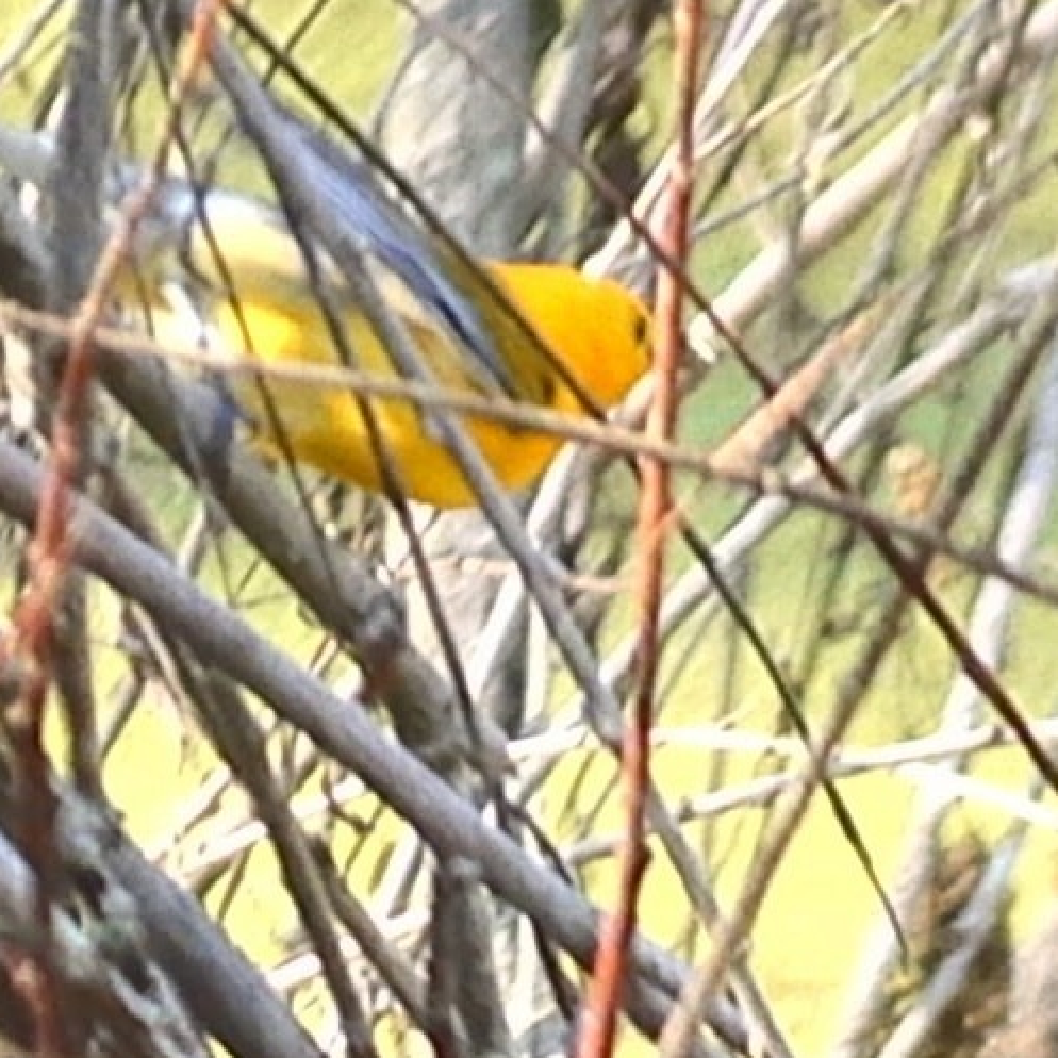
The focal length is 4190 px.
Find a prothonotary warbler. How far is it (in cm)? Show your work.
Location: (431, 301)
Edges: (128, 262), (622, 394)
Size in the image = sqrt((622 - 128)^2 + (394 - 262)^2) = 511 px
Physical size: about 8.5 cm
Depth = focal length * physical size / size in the image = 4190 * 8.5 / 511 = 69.7 cm
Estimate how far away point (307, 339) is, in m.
0.731
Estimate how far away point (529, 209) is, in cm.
77.6
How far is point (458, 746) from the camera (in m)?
0.524
